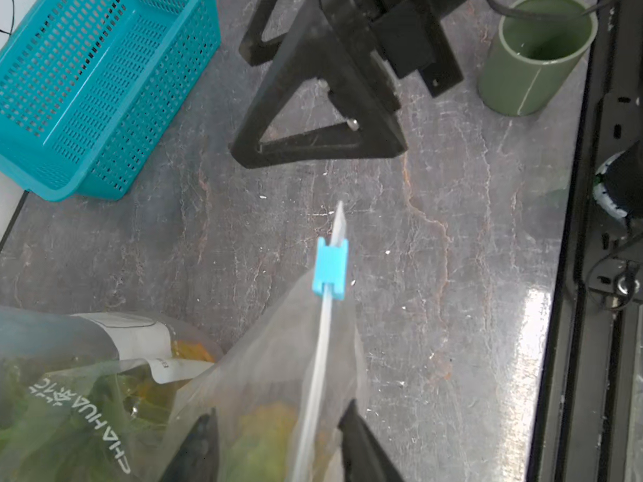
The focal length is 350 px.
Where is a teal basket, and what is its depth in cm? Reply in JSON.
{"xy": [72, 104], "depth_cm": 58.0}
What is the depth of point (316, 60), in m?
0.125
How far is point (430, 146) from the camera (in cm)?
41.3
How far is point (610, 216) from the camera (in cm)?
33.8
